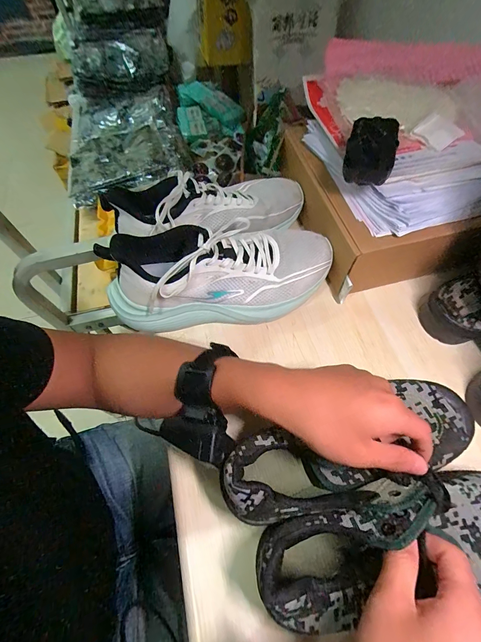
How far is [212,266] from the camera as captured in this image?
1.068ft

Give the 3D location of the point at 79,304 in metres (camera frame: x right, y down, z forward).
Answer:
(-0.458, -0.048, 0.837)

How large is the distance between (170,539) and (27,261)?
553 mm

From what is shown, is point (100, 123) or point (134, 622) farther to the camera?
point (100, 123)

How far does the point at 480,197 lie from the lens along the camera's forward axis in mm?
347

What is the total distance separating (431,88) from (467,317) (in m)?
0.332

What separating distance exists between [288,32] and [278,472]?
994 millimetres

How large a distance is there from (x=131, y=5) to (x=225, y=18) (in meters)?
0.756

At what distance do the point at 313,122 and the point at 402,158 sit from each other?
144mm

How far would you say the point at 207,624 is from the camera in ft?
0.830

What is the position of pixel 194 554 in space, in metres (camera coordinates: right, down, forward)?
(-0.043, 0.219, 0.276)

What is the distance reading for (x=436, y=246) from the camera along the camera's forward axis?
360mm

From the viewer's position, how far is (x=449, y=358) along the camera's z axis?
362 millimetres

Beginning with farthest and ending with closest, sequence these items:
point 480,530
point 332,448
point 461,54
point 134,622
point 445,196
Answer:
point 461,54 → point 134,622 → point 445,196 → point 480,530 → point 332,448

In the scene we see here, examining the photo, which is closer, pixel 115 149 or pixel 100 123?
pixel 115 149

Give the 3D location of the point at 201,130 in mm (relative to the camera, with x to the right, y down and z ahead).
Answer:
(-155, -757, 1168)

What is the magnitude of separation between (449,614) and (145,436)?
1.481 ft

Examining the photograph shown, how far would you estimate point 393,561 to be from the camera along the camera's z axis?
0.197 meters

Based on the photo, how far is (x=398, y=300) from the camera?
1.321 ft

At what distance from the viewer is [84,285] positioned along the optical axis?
0.810 meters

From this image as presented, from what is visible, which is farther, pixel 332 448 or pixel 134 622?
pixel 134 622

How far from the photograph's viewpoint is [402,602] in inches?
7.00

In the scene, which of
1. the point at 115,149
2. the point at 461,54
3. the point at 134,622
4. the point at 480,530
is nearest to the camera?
the point at 480,530
